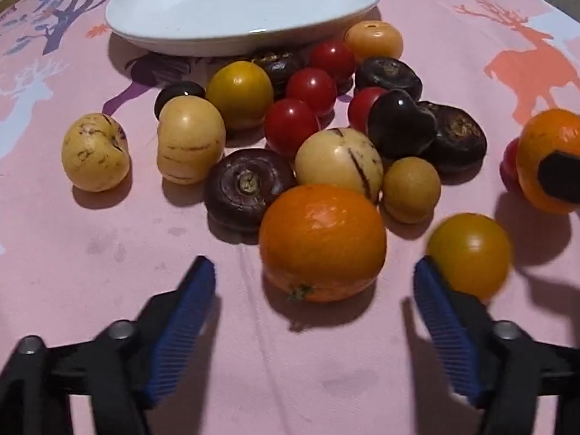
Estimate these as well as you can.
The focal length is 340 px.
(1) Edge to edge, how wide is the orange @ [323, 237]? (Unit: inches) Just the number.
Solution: 1.7
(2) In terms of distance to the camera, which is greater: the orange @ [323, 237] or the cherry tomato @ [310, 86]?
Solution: cherry tomato
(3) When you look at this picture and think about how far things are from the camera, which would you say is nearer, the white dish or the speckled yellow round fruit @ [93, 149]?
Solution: speckled yellow round fruit
